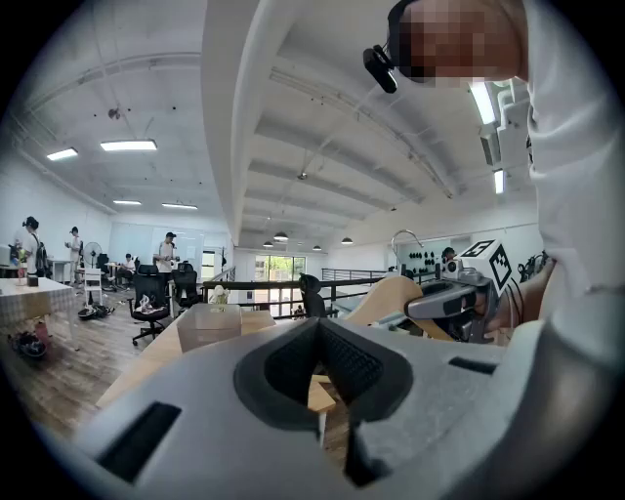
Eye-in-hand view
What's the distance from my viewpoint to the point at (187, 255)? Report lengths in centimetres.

Depth: 454.8 centimetres.

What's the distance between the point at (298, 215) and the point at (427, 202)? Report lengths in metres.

Around 5.251 metres, point to point.

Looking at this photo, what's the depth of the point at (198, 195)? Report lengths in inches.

Maybe 179.1 inches.

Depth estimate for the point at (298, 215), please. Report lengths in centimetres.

Depth: 623.4 centimetres.

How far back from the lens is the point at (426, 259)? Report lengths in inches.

217.6 inches, roughly.

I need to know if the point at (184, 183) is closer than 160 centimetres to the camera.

nope

